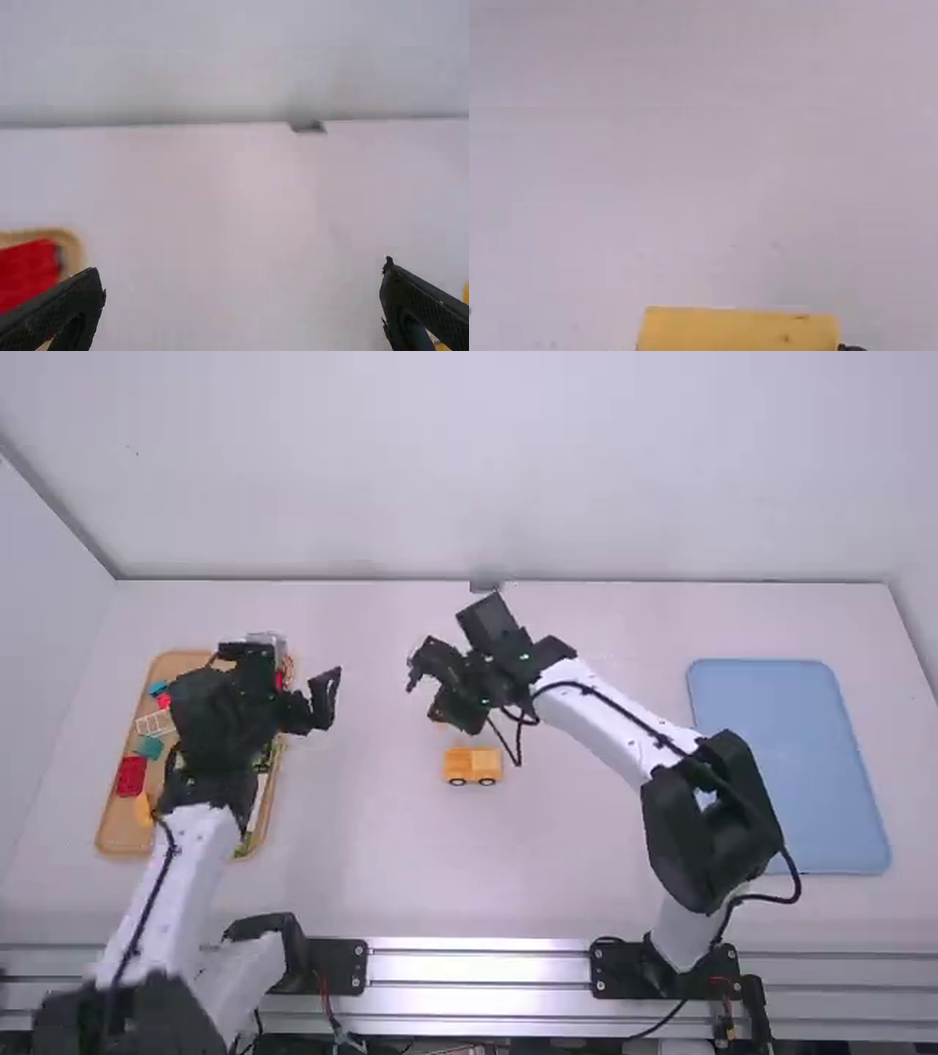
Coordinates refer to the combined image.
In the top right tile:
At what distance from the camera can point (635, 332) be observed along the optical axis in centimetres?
25.1

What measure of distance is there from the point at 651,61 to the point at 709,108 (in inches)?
1.40

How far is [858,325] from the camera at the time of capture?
0.787 ft

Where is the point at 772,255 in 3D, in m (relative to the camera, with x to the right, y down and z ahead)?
(0.029, 0.033, 0.250)

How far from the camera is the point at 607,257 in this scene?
0.258 m

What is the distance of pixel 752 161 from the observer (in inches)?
10.19

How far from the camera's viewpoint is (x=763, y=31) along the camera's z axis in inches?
10.64

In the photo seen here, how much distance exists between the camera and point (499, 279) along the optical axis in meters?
0.262

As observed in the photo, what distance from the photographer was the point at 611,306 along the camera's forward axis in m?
0.254

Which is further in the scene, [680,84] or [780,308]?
[680,84]

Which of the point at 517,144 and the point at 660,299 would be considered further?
the point at 517,144

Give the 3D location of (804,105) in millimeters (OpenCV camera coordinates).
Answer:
(44, -30, 261)

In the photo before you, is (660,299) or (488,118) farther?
(488,118)

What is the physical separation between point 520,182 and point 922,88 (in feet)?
0.588

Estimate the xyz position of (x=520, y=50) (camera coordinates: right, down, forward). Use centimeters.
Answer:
(-8.4, -5.8, 28.3)

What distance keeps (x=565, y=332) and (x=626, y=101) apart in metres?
0.102

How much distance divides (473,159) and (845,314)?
17.4 centimetres

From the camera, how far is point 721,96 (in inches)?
10.49

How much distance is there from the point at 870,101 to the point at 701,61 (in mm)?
76

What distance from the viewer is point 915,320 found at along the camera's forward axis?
0.237 meters

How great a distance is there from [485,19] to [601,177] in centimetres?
9.7
